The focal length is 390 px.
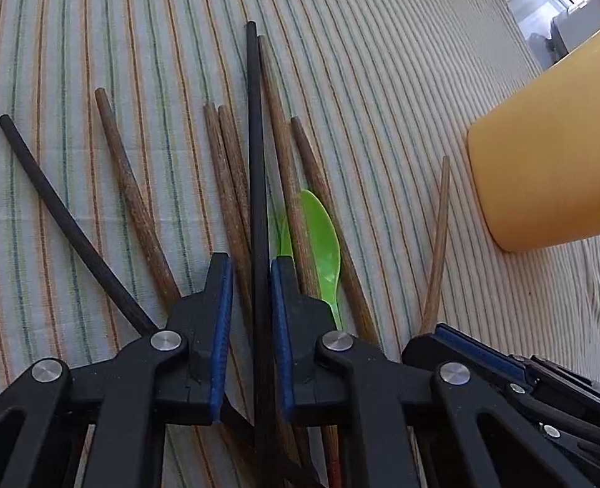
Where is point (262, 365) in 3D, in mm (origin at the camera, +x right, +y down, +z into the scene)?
(-11, 41, 124)

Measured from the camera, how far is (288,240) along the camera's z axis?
5.53 inches

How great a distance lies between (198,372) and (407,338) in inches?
4.66

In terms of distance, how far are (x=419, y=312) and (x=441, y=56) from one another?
0.181m

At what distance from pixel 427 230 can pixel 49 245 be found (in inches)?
6.54

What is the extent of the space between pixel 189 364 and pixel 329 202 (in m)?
0.097

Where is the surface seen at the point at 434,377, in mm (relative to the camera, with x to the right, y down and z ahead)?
(29, 29, 75)

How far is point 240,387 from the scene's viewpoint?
125 mm

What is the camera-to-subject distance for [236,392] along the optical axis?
124 mm

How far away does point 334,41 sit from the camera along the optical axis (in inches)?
7.21

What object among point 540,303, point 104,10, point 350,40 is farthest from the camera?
point 540,303

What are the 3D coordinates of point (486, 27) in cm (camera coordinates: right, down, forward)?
(20.0, -20.7, 31.5)

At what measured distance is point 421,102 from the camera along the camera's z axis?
210 mm

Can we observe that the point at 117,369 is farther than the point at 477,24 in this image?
No

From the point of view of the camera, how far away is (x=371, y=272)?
164 millimetres

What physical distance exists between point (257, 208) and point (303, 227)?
0.059ft

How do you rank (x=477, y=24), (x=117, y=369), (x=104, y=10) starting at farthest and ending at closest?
(x=477, y=24)
(x=104, y=10)
(x=117, y=369)

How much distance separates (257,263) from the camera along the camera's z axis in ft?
0.420

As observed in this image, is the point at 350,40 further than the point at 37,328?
Yes

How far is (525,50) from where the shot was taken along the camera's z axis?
371 millimetres

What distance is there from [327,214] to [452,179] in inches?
3.90

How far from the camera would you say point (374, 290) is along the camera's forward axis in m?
0.163

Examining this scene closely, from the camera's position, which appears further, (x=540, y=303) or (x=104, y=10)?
(x=540, y=303)
